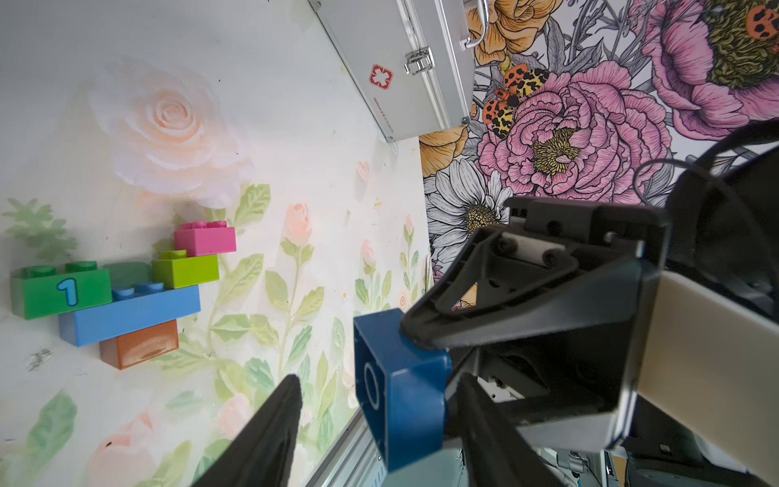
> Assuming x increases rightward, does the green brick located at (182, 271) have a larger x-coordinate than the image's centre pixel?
no
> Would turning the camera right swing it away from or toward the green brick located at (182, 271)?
away from
